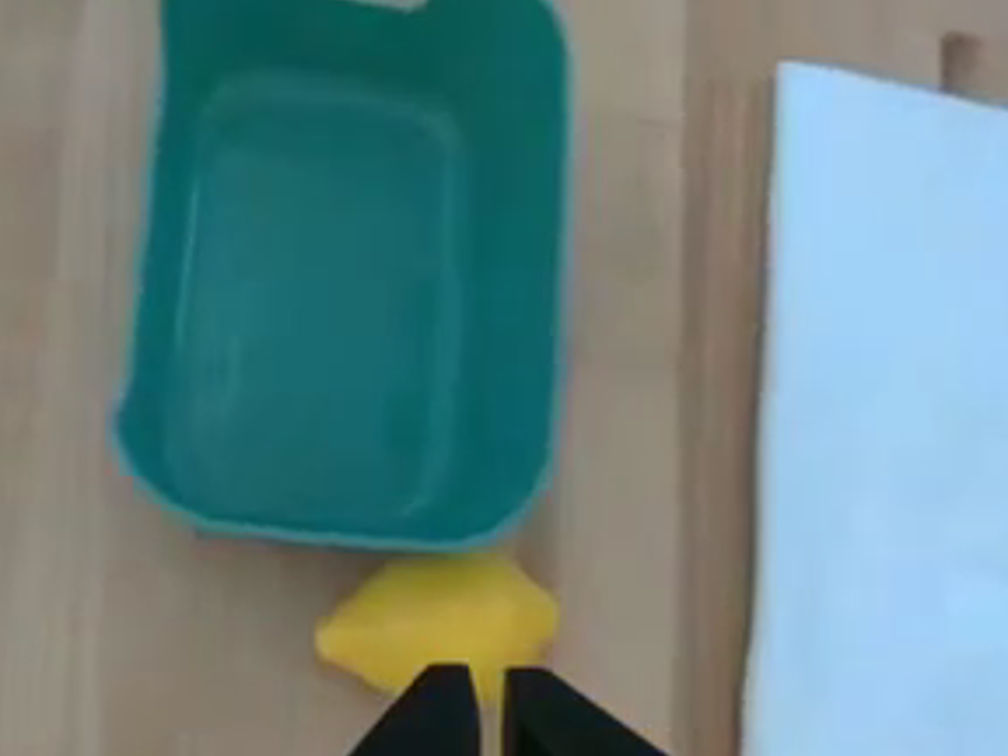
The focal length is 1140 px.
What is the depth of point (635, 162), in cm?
35.0
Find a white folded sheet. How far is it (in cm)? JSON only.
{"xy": [929, 449], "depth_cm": 34.6}
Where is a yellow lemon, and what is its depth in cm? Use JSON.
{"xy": [439, 617], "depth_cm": 27.7}
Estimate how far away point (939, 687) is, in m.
0.33
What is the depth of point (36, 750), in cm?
29.1
